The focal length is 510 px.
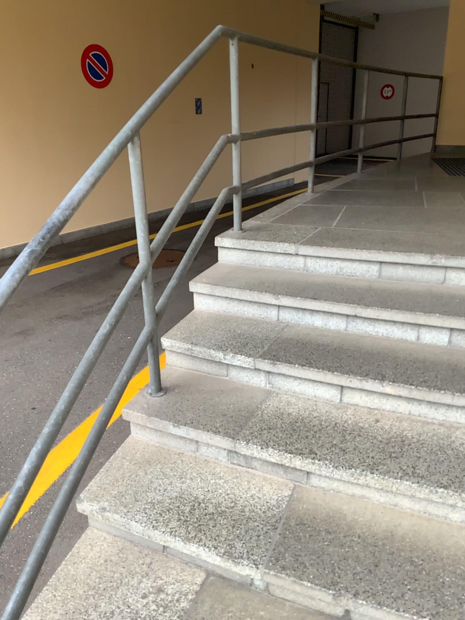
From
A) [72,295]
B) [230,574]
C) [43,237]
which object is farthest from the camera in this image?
[72,295]

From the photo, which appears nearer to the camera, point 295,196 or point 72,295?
point 295,196

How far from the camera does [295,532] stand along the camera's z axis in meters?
1.50

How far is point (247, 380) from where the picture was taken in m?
2.02

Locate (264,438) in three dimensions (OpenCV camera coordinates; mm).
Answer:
(110, 456, 1732)

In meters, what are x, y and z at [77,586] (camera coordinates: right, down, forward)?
(-0.45, 0.83, 1.51)

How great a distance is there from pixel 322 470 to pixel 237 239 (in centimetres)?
129

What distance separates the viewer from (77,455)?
1.59 m

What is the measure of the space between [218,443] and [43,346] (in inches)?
85.3

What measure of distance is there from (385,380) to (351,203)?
1.73 meters

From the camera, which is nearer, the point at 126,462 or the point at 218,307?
the point at 126,462

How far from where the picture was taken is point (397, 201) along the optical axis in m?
3.31

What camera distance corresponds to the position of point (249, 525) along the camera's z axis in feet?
5.04

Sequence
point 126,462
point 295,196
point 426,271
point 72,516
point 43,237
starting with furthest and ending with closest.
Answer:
point 295,196
point 426,271
point 126,462
point 72,516
point 43,237

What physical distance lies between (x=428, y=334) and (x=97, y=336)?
50.5 inches

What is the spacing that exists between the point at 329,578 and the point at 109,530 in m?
0.73

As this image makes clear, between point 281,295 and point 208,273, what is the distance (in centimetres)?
41

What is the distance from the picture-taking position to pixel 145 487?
5.57ft

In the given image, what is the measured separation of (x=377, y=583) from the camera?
1337 mm

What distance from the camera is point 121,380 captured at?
1.77 meters

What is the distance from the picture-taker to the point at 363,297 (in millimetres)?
2158

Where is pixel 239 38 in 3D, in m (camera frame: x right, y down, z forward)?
(0.04, -1.32, 2.56)

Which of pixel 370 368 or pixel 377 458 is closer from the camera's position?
pixel 377 458
